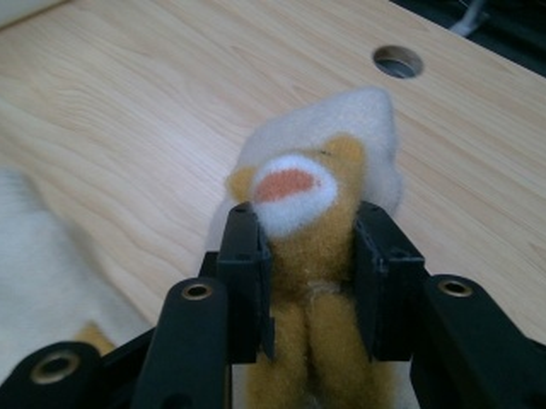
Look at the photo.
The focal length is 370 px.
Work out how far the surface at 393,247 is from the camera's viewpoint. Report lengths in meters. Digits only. 0.076
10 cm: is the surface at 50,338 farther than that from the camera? yep
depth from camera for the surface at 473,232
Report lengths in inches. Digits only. 10.3
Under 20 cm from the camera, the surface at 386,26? nope
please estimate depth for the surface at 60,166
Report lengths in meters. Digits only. 0.264
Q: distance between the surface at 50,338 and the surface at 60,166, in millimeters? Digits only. 122
